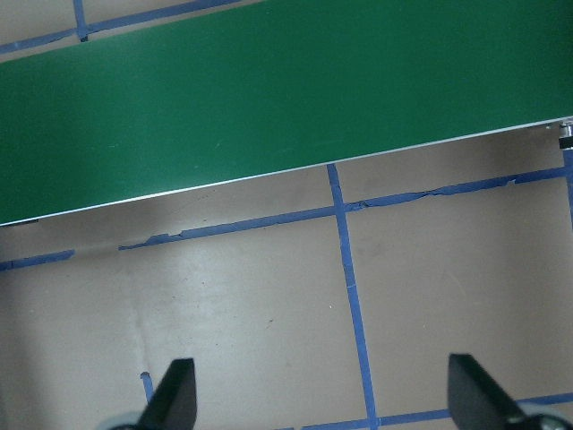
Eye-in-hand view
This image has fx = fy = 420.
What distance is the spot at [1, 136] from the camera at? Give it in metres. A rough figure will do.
0.39m.
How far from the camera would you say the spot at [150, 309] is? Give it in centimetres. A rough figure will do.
Its depth is about 47cm.
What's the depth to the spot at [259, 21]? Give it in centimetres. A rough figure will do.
Its depth is about 37cm.
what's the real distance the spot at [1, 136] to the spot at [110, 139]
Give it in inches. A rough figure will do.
That's roughly 4in.
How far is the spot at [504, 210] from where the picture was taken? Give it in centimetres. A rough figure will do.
The spot at [504, 210] sits about 43cm away.
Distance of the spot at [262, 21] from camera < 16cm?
no
